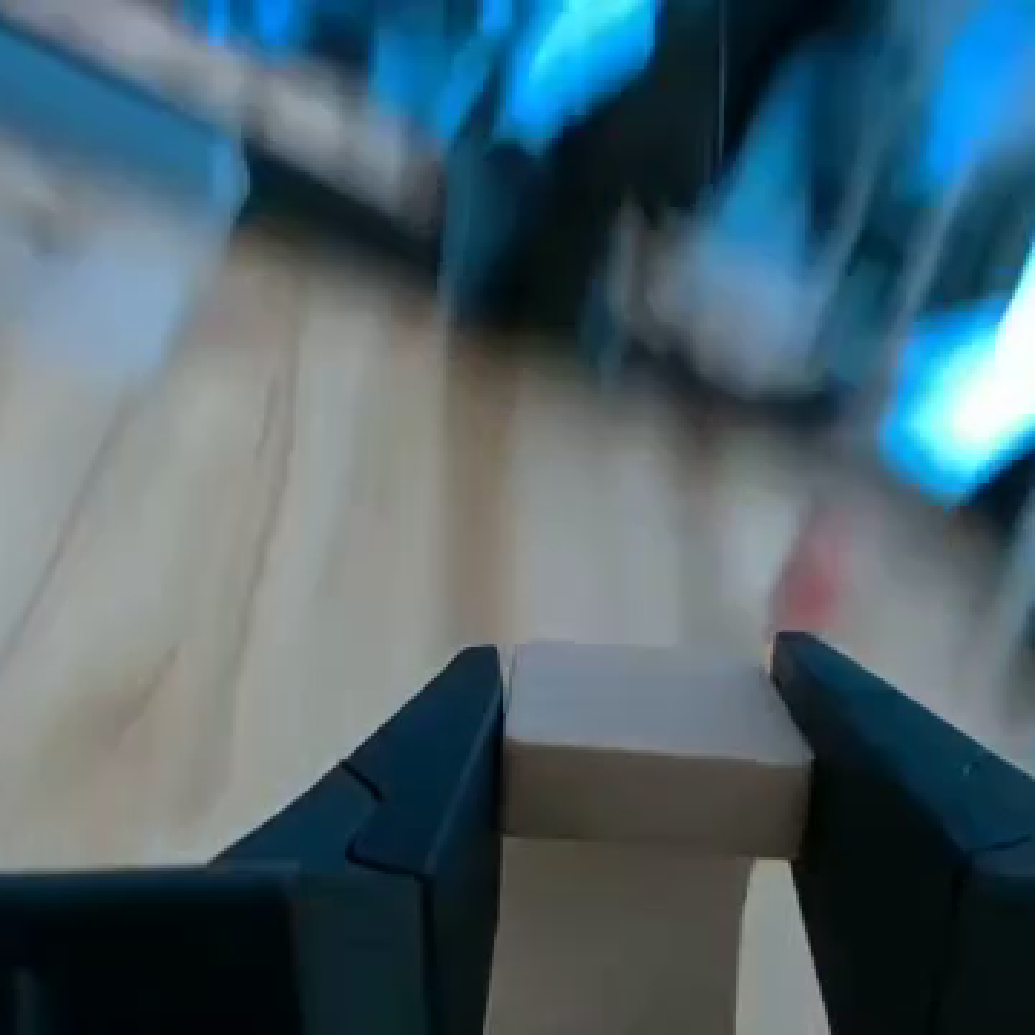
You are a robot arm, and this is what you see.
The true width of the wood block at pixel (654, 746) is 0.03 m.
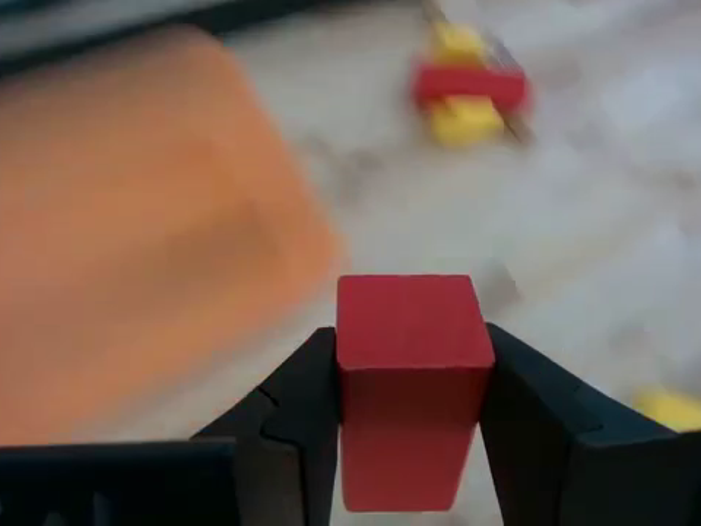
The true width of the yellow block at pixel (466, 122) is 0.03 m.
